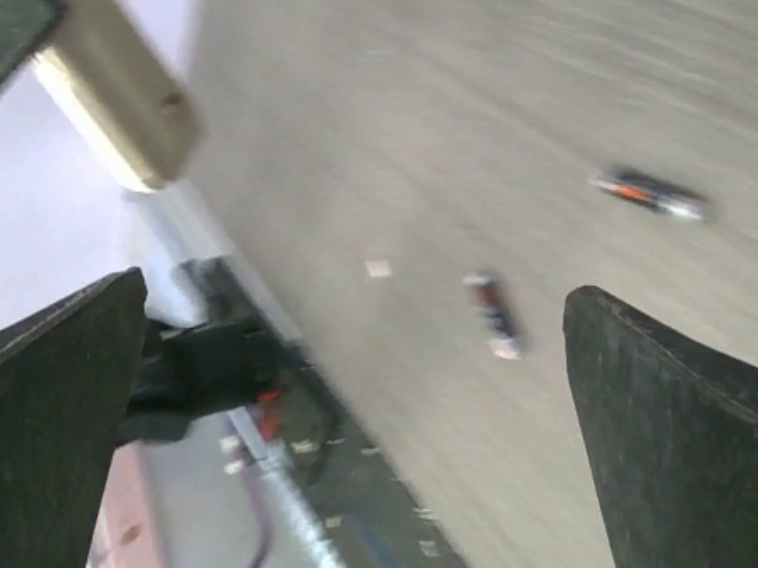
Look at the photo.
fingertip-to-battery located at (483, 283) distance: 21.6 centimeters
